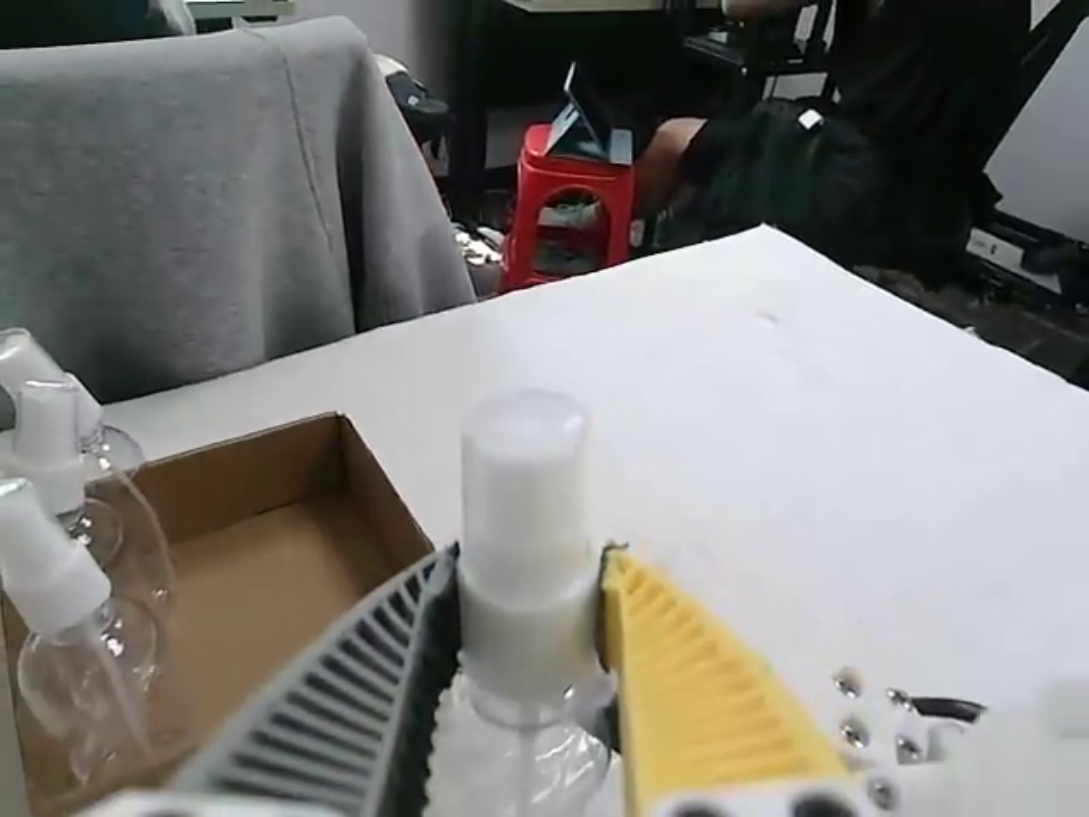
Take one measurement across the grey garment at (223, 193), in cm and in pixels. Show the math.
Physical size ~ 19.8 cm
Edges: (206, 37), (244, 368)
Size in pixels = sqrt((244 - 206)**2 + (368 - 37)**2) = 333 px
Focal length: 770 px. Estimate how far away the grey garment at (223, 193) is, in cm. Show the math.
Distance = focal length * physical size / size in pixels = 770 * 19.8 / 333 = 45.8 cm
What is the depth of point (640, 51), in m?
2.003
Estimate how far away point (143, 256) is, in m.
0.447
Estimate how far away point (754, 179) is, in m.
1.593
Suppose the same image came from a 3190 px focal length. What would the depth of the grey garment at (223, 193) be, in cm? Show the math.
Distance = focal length * physical size / size in pixels = 3190 * 19.8 / 333 = 189.7 cm
